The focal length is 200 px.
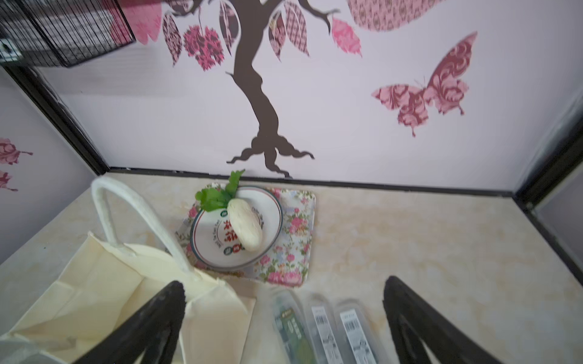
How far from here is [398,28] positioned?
1.170 feet

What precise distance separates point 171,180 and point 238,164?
205 millimetres

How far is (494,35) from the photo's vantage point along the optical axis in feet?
1.120

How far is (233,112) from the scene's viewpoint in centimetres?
50.4

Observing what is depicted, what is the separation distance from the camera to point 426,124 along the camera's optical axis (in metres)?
0.449

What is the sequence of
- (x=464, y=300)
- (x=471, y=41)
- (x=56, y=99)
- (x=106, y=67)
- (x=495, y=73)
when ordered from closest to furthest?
(x=464, y=300) → (x=471, y=41) → (x=495, y=73) → (x=106, y=67) → (x=56, y=99)

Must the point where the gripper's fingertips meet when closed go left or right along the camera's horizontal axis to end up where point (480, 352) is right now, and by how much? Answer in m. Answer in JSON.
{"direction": "right", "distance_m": 0.053}

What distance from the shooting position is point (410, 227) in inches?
16.84

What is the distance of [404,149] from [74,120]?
90.9cm

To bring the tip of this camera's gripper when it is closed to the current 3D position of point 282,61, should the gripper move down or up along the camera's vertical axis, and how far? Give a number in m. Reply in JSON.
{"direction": "up", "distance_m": 0.269}

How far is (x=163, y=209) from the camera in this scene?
1.715 ft

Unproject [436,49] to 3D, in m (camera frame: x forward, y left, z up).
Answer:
(0.367, -0.276, 0.211)

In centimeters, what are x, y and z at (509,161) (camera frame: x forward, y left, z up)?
(45.9, -50.9, 2.8)

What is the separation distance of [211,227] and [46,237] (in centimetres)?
41.2

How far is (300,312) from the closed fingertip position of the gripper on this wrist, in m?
0.277

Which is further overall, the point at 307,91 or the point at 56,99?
the point at 56,99

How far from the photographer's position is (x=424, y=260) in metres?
0.377

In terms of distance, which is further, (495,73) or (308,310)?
(495,73)

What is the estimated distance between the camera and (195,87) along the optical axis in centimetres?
48.0

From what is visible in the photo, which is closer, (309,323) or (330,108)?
(309,323)

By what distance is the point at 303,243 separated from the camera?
418 mm

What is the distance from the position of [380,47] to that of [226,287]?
1.469ft

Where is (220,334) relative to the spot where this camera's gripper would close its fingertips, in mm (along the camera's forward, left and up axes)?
(176, 85, -147)

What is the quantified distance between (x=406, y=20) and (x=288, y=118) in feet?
0.894

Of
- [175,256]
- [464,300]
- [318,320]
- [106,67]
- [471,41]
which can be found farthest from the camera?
[106,67]

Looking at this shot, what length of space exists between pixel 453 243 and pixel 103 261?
1.977ft

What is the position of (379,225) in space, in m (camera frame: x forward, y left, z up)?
(0.435, -0.204, -0.101)
